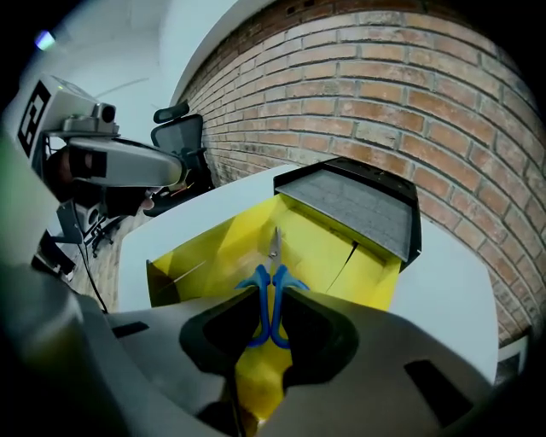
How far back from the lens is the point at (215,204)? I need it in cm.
28.8cm
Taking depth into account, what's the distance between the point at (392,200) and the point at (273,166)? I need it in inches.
19.8in
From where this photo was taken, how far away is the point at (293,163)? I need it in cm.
48.5cm
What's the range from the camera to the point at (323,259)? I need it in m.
0.162m
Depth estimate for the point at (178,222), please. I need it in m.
0.245m
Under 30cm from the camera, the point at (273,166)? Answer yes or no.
no
